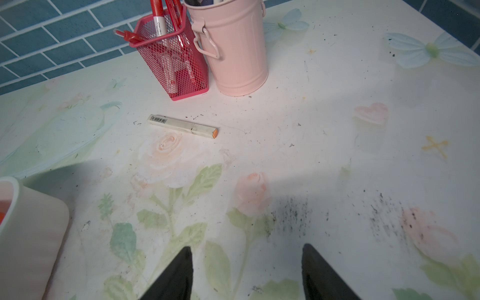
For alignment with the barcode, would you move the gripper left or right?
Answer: left
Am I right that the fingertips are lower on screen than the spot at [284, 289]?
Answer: no
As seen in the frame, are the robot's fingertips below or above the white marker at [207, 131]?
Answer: below
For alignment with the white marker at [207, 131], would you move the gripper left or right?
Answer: left
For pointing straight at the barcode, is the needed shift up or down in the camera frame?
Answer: up
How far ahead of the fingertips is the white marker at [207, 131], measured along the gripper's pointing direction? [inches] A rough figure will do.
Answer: 7
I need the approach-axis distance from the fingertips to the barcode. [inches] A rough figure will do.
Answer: 8
